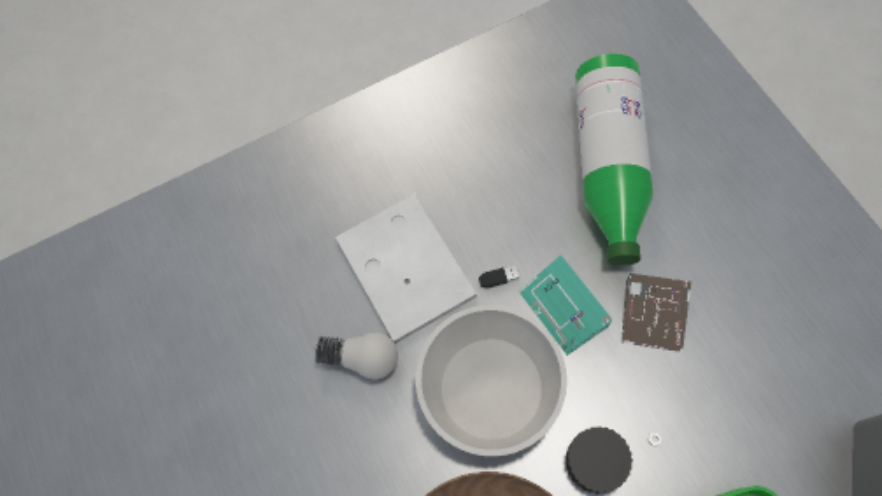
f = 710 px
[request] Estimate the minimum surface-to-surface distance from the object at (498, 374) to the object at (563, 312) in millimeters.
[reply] around 25 millimetres
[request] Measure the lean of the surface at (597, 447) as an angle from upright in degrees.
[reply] around 90°
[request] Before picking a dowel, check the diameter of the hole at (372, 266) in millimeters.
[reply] around 16 millimetres
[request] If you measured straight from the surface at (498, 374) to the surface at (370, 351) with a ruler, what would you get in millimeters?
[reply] around 119 millimetres
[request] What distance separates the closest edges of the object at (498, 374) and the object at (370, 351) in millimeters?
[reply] around 28 millimetres
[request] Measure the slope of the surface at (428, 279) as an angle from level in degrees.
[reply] around 0°
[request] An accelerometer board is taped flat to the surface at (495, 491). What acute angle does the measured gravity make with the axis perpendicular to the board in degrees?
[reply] around 49°
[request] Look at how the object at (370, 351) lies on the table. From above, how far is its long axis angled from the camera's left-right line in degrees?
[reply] around 7°
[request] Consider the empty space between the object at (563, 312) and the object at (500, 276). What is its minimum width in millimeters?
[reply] around 10 millimetres
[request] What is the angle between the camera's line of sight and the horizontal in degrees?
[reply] around 68°
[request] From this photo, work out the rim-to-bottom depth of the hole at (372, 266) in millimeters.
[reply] around 4 millimetres
